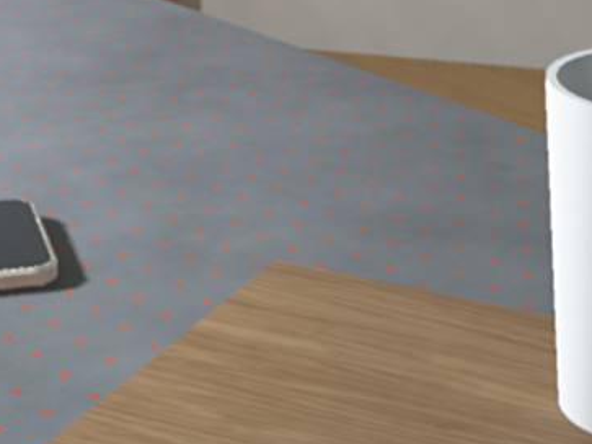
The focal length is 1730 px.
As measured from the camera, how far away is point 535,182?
0.755 metres

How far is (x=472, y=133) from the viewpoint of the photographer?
0.813m

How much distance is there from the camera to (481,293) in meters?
0.646

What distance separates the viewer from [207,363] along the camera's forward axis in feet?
1.925

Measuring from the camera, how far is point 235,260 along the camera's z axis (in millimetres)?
671

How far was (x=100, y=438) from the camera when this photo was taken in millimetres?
538

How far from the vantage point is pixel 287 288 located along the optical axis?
64.5cm
